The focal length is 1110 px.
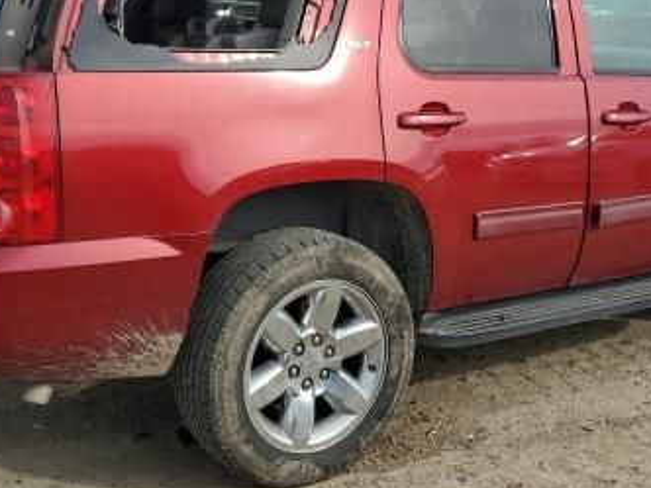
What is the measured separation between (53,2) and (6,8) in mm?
155

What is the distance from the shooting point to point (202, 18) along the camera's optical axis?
12.0ft

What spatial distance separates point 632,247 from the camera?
4.38 m

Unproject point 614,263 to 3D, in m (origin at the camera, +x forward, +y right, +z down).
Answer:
(4.38, 1.15, 0.08)

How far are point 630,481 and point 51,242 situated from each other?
201 centimetres

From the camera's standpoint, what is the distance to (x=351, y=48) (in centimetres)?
355

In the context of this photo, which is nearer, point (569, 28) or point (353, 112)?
point (353, 112)

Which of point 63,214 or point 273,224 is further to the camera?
point 273,224

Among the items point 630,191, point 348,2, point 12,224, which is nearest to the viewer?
point 12,224

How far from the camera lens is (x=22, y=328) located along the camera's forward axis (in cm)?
310

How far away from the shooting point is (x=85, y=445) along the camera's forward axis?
3944mm

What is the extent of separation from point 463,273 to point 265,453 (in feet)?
3.20

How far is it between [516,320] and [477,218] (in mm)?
438

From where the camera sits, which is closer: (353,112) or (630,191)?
(353,112)

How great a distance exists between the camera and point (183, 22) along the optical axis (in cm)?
370

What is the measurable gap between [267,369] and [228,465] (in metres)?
0.32

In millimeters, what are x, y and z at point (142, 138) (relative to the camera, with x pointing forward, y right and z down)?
(3149, -522, -302)

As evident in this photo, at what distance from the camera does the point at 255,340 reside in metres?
3.42

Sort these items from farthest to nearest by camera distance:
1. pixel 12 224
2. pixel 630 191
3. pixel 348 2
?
1. pixel 630 191
2. pixel 348 2
3. pixel 12 224

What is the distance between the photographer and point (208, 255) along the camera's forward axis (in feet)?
12.0

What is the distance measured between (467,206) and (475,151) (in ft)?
0.63

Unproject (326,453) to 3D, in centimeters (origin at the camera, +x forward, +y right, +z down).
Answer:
(361, 0, 67)

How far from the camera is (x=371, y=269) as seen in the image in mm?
3586
